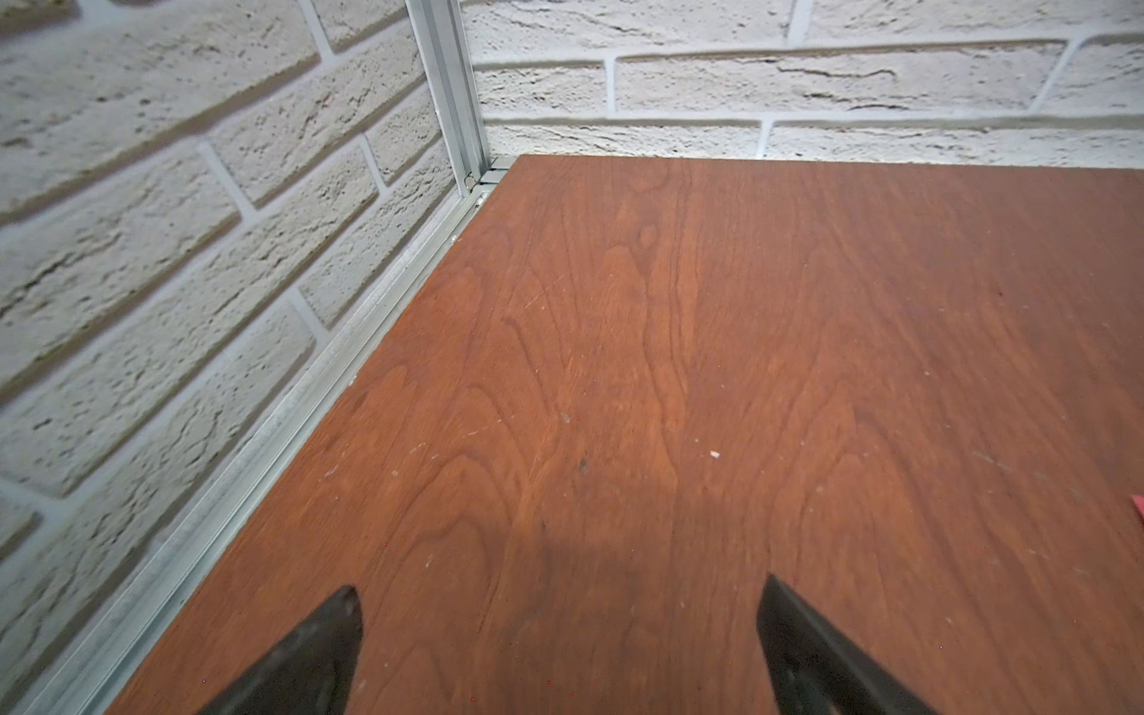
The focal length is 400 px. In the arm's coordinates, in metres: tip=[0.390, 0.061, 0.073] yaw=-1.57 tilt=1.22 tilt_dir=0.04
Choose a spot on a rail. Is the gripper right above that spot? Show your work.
Rail: pixel (249, 471)
Going straight down, the gripper lands at: (578, 662)
Gap right in the picture ≈ -0.205 m
Gap up in the picture ≈ 0.106 m
Picture right, in the arm's axes = (cos(yaw), sin(yaw)) = (cos(-1.57), sin(-1.57)) = (0.001, -1.000)
Picture up, in the arm's axes = (-sin(yaw), cos(yaw)) = (1.000, 0.001)
Move = gap right × picture right + gap up × picture up = -0.205 × (0.001, -1.000) + 0.106 × (1.000, 0.001) = (0.106, 0.205) m
Goal = tip + move = (0.390, 0.061) + (0.106, 0.205) = (0.496, 0.266) m
Length of the move = √(0.106² + 0.205²) = 0.231 m
Lined up (within 0.02 m)? 0.231 ≥ 0.02, so no
